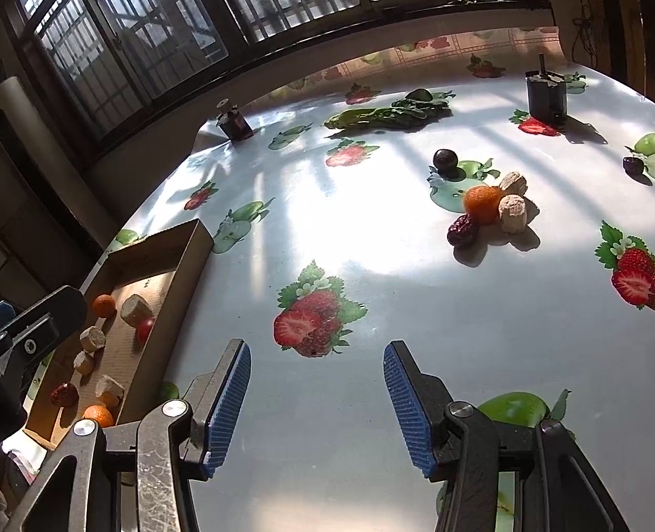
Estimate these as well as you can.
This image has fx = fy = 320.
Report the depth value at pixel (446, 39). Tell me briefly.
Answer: The depth is 18.9 in.
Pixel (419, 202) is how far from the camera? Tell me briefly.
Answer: It's roughly 11.3 in from the lens.
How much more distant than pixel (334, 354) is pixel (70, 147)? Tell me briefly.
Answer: Around 48.2 in, I think.
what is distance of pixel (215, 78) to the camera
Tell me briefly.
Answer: Close to 48.1 in.
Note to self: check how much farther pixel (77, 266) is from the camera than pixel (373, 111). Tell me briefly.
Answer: 44.4 in behind.
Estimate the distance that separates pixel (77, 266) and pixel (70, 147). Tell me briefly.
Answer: ~30.5 in
